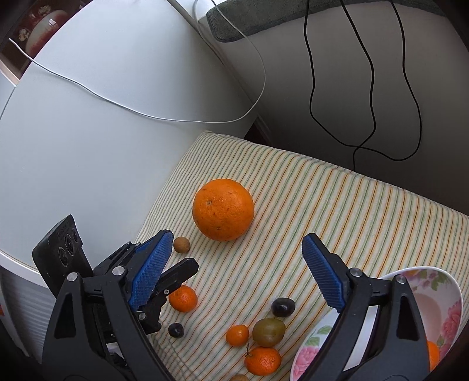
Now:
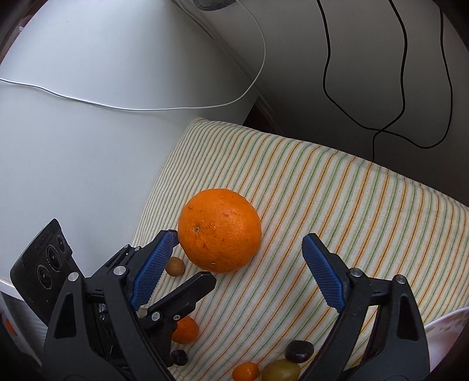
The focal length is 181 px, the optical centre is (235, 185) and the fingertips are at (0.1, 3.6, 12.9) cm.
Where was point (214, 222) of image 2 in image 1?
[222, 197]
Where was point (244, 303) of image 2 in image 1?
[239, 269]
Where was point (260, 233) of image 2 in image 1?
[253, 210]
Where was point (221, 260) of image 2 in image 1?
[225, 225]
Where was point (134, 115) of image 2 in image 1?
[155, 122]
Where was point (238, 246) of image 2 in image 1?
[237, 215]
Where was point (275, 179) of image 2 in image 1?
[265, 177]
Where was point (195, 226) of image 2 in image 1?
[208, 201]
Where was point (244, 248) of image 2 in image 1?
[241, 217]
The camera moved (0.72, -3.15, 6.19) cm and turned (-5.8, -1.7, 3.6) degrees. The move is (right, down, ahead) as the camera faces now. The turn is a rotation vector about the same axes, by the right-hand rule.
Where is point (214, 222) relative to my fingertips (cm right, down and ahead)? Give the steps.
Same point in image 1: (222, 197)
Lens distortion: small
Corrected for the turn = (222, 197) rotated by (5.8, 1.7, -3.6) degrees = (228, 179)
Disparity in y = 179 − 222 = -43 px
Pixels from centre = 179 − 185 = -6 px
Depth = (focal length × move down − pixels from centre × move ahead) ÷ disparity = (181 × (-3.15) − (-6) × 6.19) ÷ (-43) = (-570.15 − (-37.14)) ÷ (-43) = -533.01 ÷ (-43) = 12.4 cm
Right of the camera = (x − centre x) × depth ÷ focal length = (214 − 235) × 12.4 ÷ 181 = -1.4 cm
Down from the camera = (y − centre y) × depth ÷ focal length = (222 − 185) × 12.4 ÷ 181 = 2.5 cm
From the fingertips = (right, down, depth) − fingertips = (-1.4, 2.5, 12.4) − (0.1, 3.6, 12.9) = (-1.5, -1.1, -0.5) cm
Between the fingers? maybe
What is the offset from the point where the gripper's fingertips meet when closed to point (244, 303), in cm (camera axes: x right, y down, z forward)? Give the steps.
Same point in image 1: (239, 269)
Lens distortion: too large to triangulate
Estimated depth ≈ 13.9 cm
Right of the camera ≈ 0.9 cm
Down from the camera ≈ 10.8 cm
From the fingertips = (right, down, depth) − fingertips = (0.9, 10.8, 13.9) − (0.1, 3.6, 12.9) = (0.8, 7.2, 1.0) cm
Between the fingers? no
